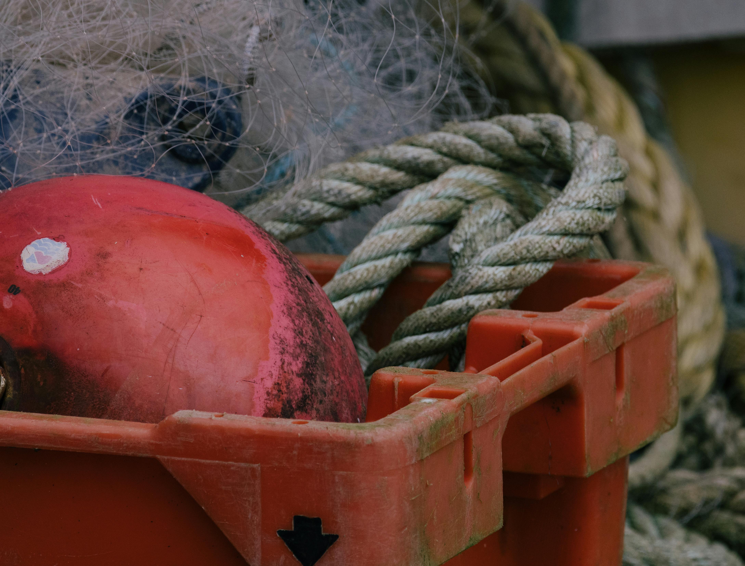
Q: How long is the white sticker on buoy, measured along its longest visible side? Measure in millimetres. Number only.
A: 27
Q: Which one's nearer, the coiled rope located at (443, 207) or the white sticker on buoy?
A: white sticker on buoy
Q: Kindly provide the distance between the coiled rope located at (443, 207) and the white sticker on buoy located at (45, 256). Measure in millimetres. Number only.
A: 340
